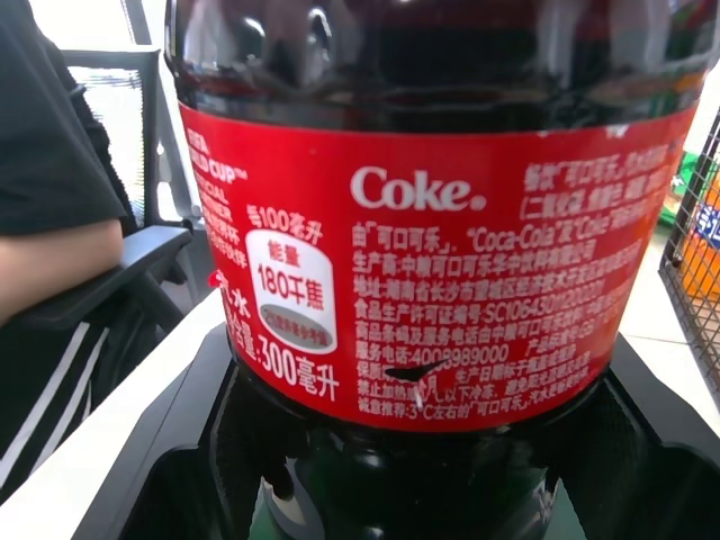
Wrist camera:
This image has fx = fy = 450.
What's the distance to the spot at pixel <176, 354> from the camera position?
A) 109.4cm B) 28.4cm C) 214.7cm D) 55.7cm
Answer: B)
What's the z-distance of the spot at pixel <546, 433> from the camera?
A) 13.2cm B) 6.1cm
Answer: B)
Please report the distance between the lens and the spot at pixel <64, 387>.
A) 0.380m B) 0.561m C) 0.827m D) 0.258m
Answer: B)
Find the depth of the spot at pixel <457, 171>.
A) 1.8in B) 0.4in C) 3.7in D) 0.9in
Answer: A)
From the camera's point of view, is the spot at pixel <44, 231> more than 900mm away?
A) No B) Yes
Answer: A)
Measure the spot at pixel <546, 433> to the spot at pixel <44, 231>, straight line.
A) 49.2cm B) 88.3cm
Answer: A)
